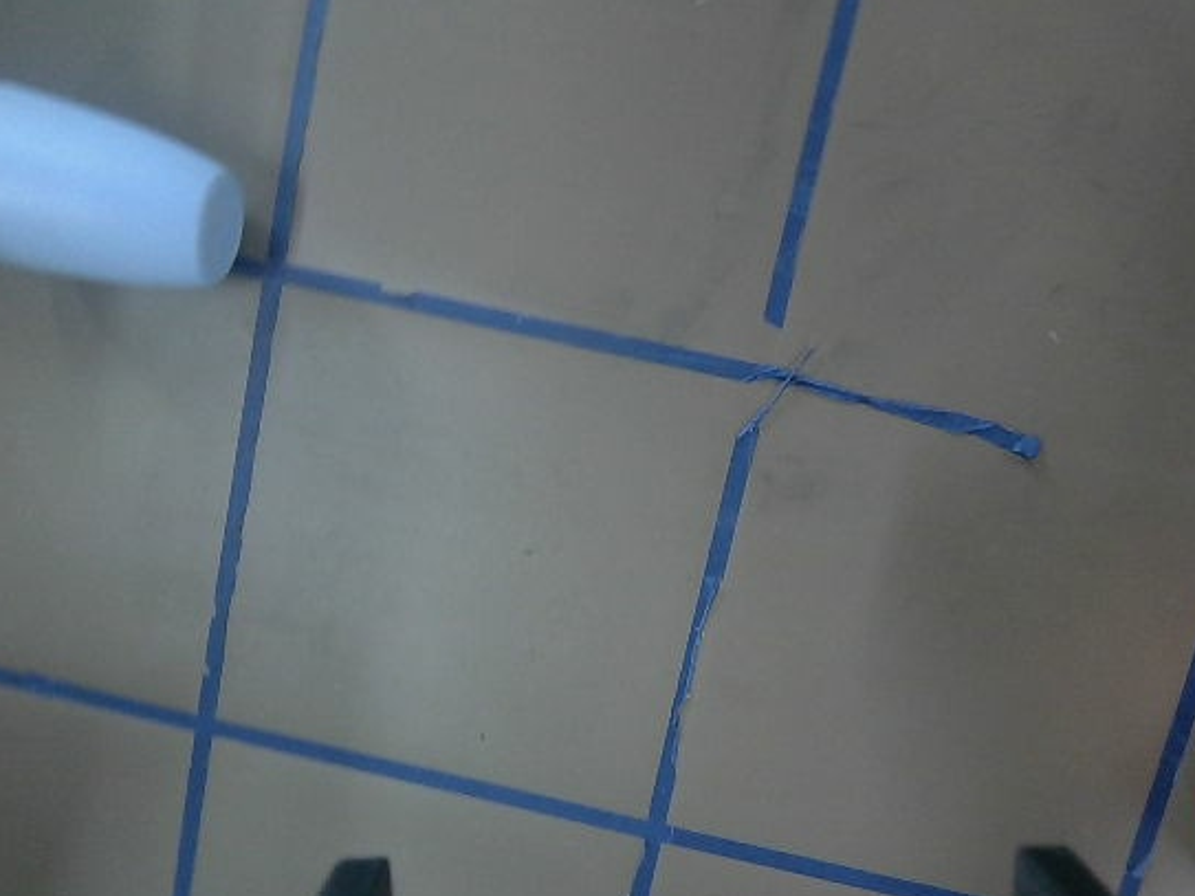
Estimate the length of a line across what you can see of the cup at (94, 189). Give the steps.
Physical span ≈ 7.3 cm
Edges: (73, 276), (112, 117)
Apparent span = √((112 - 73)² + (276 - 117)²) = 164 px
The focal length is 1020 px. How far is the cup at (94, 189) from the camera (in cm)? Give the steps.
Depth = focal length · physical span / apparent span = 1020 · 7.3 / 164 = 45.4 cm
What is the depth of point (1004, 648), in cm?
50.1
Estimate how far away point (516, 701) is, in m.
0.526
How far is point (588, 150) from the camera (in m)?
0.483
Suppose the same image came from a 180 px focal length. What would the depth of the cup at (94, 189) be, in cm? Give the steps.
Depth = focal length · physical span / apparent span = 180 · 7.3 / 164 = 8.0 cm
